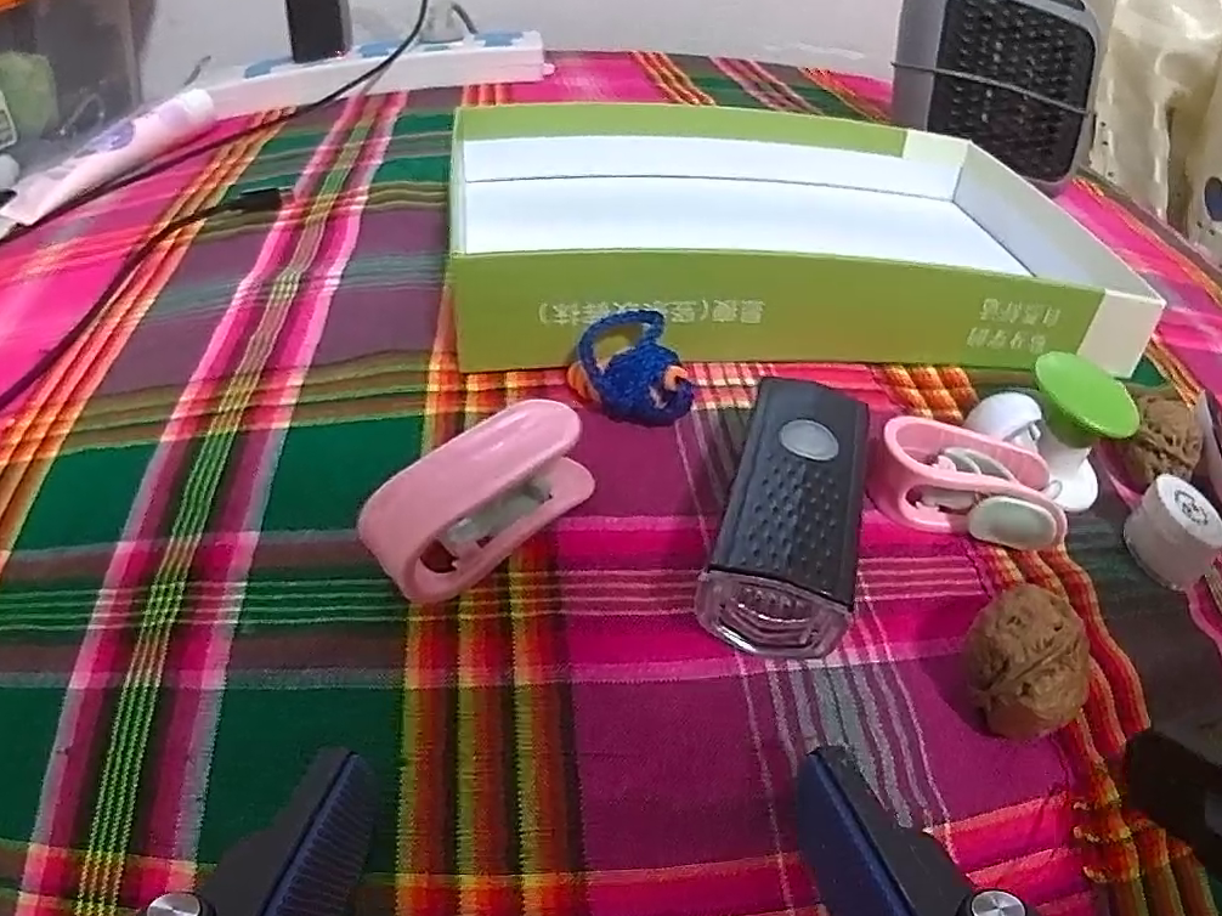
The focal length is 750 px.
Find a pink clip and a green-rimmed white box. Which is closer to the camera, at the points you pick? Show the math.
Pink clip: pixel (471, 499), depth ~ 13.4 cm
Green-rimmed white box: pixel (559, 230), depth ~ 24.9 cm
Compare the depths: 13.4 < 24.9
Answer: pink clip
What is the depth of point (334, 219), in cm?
26.1
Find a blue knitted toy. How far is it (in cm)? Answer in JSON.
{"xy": [640, 384], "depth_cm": 17.1}
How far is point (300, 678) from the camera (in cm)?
13.3
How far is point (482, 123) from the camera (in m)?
0.26
